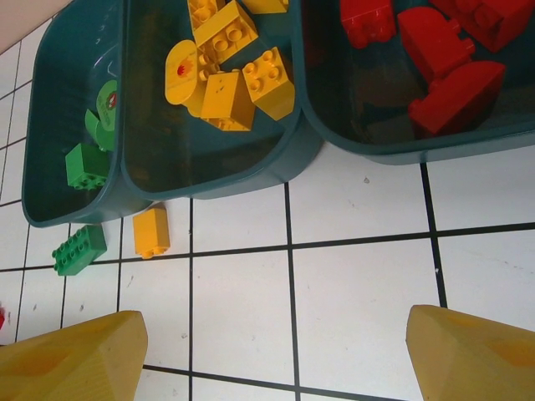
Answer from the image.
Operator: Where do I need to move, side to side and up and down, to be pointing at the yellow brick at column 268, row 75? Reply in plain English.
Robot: To line the gripper up with the yellow brick at column 268, row 75, it should move 0.2 centimetres left and 5.0 centimetres up.
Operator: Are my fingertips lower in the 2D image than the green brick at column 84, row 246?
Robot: Yes.
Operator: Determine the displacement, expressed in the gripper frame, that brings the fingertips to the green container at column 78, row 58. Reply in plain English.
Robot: Along the gripper's own axes, the green container at column 78, row 58 is offset from the fingertips by 23.6 centimetres left, 5.4 centimetres up and 37.3 centimetres forward.
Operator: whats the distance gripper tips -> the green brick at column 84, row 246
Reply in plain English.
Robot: Straight-line range from the fingertips to the green brick at column 84, row 246: 31.9 centimetres.
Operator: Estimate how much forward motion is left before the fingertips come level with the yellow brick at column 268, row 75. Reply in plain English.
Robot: Projected onto the approach axis, the distance from the fingertips to the yellow brick at column 268, row 75 comes to 18.1 centimetres.
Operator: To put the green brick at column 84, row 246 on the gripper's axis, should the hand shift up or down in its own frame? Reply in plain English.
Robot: In the gripper's frame, pointing straight at the green brick at column 84, row 246 requires the gripper to move down.
